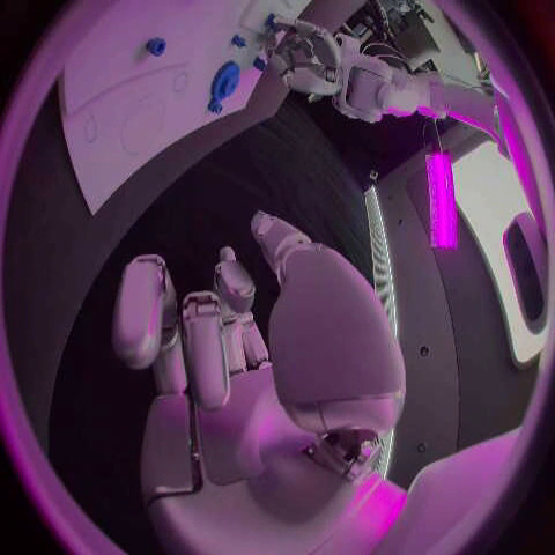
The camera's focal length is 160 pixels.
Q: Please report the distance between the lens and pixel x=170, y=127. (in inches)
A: 6.2in
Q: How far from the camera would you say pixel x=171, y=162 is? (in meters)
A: 0.228m
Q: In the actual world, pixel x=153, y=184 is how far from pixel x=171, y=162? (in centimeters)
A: 4.9cm
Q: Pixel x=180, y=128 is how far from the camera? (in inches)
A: 7.0in
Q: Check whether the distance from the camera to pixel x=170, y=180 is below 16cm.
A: No
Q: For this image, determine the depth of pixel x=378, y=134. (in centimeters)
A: 164.7cm
